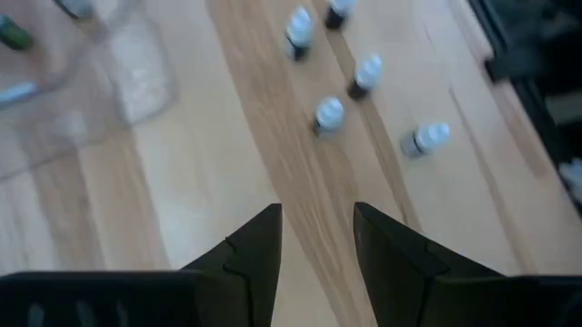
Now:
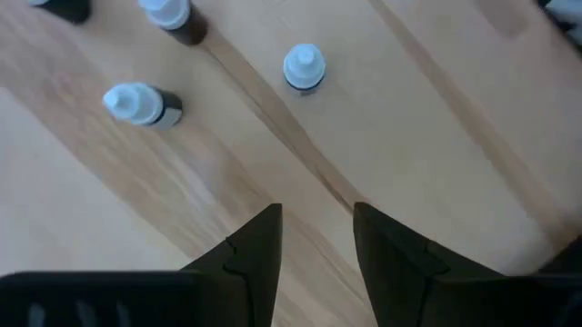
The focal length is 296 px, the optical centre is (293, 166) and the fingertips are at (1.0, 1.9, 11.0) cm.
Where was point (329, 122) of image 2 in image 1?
[420, 180]
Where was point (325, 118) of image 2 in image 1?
[418, 176]
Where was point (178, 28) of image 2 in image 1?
[361, 86]
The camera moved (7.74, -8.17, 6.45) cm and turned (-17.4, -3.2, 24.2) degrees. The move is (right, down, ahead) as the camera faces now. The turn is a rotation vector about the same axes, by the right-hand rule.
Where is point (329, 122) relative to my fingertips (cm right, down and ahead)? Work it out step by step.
Same point in image 1: (420, 180)
Lens distortion: small
Corrected for the turn = (420, 180) rotated by (17.4, 3.2, -24.2) degrees = (423, 27)
Shift in y = 27 - 122 = -95 px
Pixels from centre = 27 - 166 = -139 px
Depth = (focal length × move down - pixels from centre × move ahead) / shift = (296 × (-8.17) - (-139) × 6.45) / (-95) = (-2418.32 - (-896.55)) / (-95) = -1521.77 / (-95) = 16.0 cm
Right of the camera = (x - centre x) × depth / focal length = (329 - 293) × 16.0 / 296 = 1.9 cm
Down from the camera = (y - centre y) × depth / focal length = (122 - 166) × 16.0 / 296 = -2.4 cm
From the fingertips = (right, down, depth) - fingertips = (1.9, -2.4, 16.0) - (1.0, 1.9, 11.0) = (0.9, -4.3, 5.0) cm
Between the fingers? no
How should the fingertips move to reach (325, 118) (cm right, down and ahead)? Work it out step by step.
Same point in image 1: (418, 176)
Lens distortion: small
Corrected for the turn = (418, 176) rotated by (17.4, 3.2, -24.2) degrees = (419, 24)
Shift in x = 419 - 325 = 94 px
Pixels from centre = 419 - 293 = 126 px
Depth = (focal length × move right - pixels from centre × move ahead) / shift = (296 × 7.74 - 126 × 6.45) / 94 = (2291.04 - 812.7) / 94 = 1478.34 / 94 = 15.7 cm
Right of the camera = (x - centre x) × depth / focal length = (325 - 293) × 15.7 / 296 = 1.7 cm
Down from the camera = (y - centre y) × depth / focal length = (118 - 166) × 15.7 / 296 = -2.5 cm
From the fingertips = (right, down, depth) - fingertips = (1.7, -2.5, 15.7) - (1.0, 1.9, 11.0) = (0.7, -4.4, 4.7) cm
Between the fingers? no
